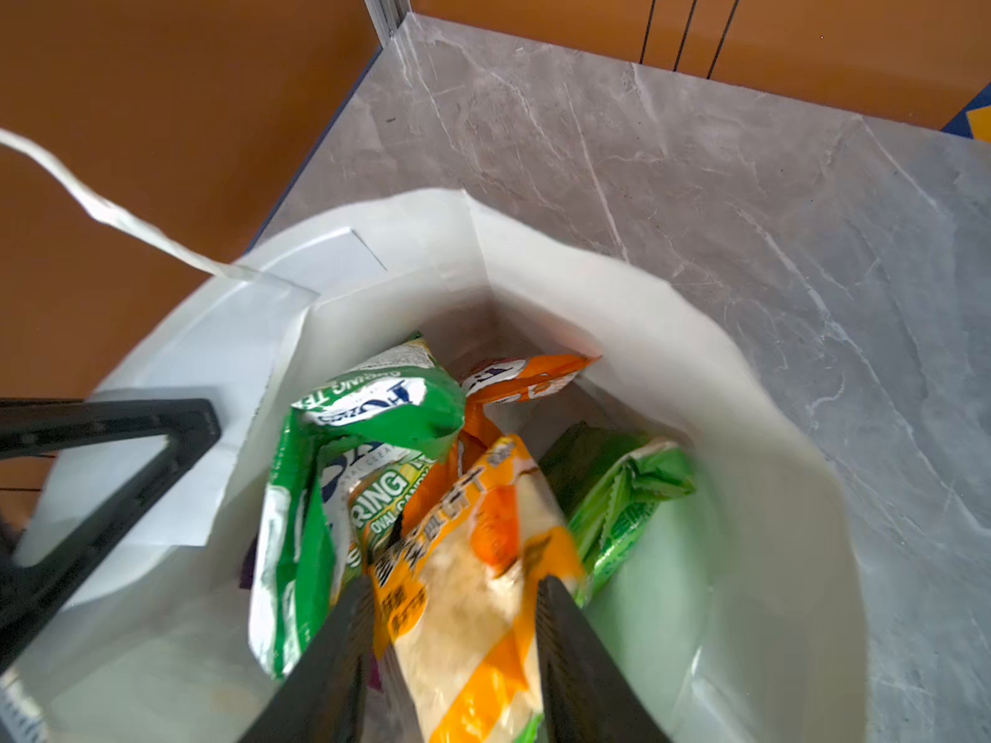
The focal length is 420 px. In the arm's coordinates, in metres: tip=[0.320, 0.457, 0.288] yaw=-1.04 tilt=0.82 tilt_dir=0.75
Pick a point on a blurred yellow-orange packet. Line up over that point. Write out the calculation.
Blurred yellow-orange packet: at (471, 610)
Going straight down, the gripper lands at: (484, 578)
Offset right in the picture ≈ -0.004 m
Offset up in the picture ≈ -0.008 m
Picture right, in the arm's axes = (cos(yaw), sin(yaw)) = (cos(-1.04), sin(-1.04)) = (0.506, -0.862)
Picture up, in the arm's axes = (-sin(yaw), cos(yaw)) = (0.862, 0.506)
Move = offset right · picture right + offset up · picture up = -0.004 · (0.506, -0.862) + (-0.008) · (0.862, 0.506) = (-0.009, -0.001) m
Target = tip + move = (0.320, 0.457) + (-0.009, -0.001) = (0.311, 0.456) m
Distance to move = √((-0.009)² + (-0.001)²) = 0.009 m
Lined up already (within 0.02 m)? 0.009 < 0.02, so yes
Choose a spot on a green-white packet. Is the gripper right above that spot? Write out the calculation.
Green-white packet: at (317, 516)
Going straight down, the gripper lands at: (484, 578)
Offset right in the picture ≈ -0.051 m
Offset up in the picture ≈ 0.017 m
Picture right, in the arm's axes = (cos(yaw), sin(yaw)) = (cos(-1.04), sin(-1.04)) = (0.506, -0.862)
Picture up, in the arm's axes = (-sin(yaw), cos(yaw)) = (0.862, 0.506)
Move = offset right · picture right + offset up · picture up = -0.051 · (0.506, -0.862) + 0.017 · (0.862, 0.506) = (-0.011, 0.053) m
Target = tip + move = (0.320, 0.457) + (-0.011, 0.053) = (0.309, 0.510) m
Distance to move = √((-0.011)² + 0.053²) = 0.054 m
Lined up (within 0.02 m)? 0.054 ≥ 0.02, so no
